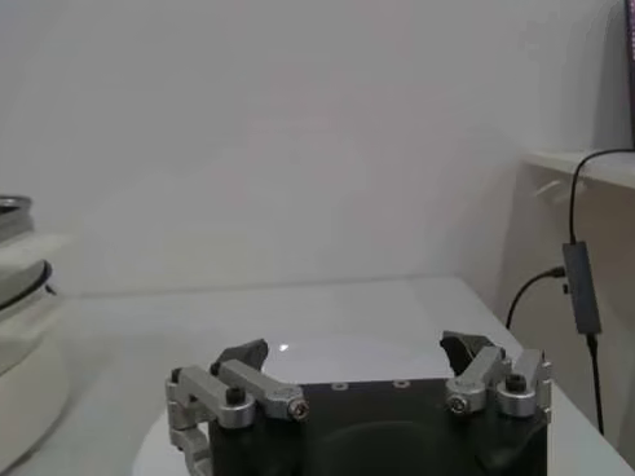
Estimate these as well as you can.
- Distance of pixel (x=295, y=79) from camera < 14 in?
- nope
- Give the depth of pixel (x=630, y=362) relative to the camera. In inches, please.
- approx. 26.7 in
- In terms of distance from the camera, by what margin does pixel (x=84, y=314) exceed pixel (x=40, y=396) (inches)?
- approx. 10.9 in
- From the camera's point of view, which is nearer: pixel (x=0, y=210) or pixel (x=551, y=264)?
- pixel (x=0, y=210)
- Check: pixel (x=567, y=110) nearer than 50 in to camera?
- yep
- What's the length of the vector from pixel (x=567, y=110) to pixel (x=630, y=362) (inches)?
- approx. 17.0 in
